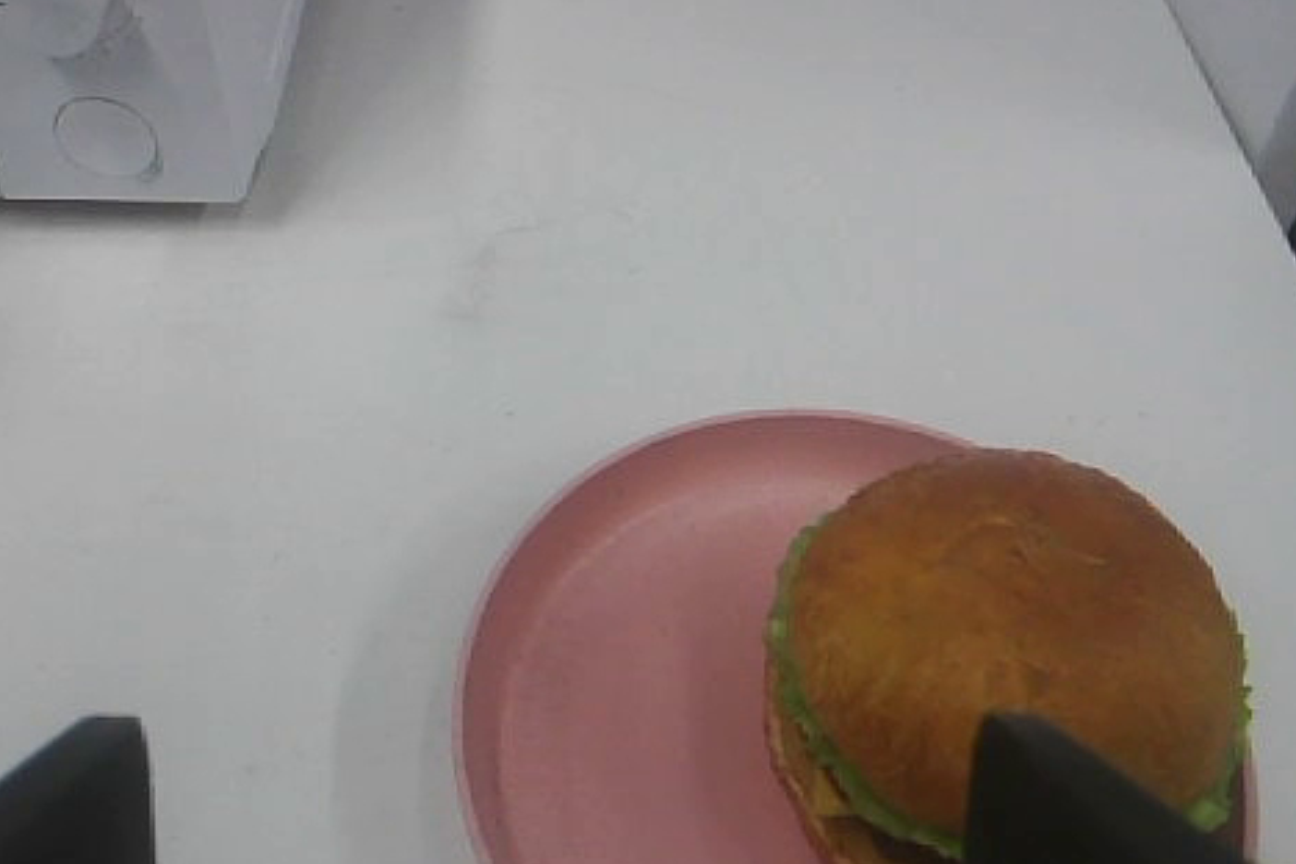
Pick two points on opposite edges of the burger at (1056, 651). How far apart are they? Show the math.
Physical span ≈ 11.2 cm
Edges: (779, 772), (1214, 583)
Span in pixels = √((1214 - 779)² + (772 - 583)²) = 474 px
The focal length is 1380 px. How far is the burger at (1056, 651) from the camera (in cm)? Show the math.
Depth = focal length × physical span / span in pixels = 1380 × 11.2 / 474 = 32.6 cm
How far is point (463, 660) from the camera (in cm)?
38.2
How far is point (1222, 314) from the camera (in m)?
0.507
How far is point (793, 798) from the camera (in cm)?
36.3
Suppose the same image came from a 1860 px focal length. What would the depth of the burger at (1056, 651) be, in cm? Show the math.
Depth = focal length × physical span / span in pixels = 1860 × 11.2 / 474 = 43.9 cm
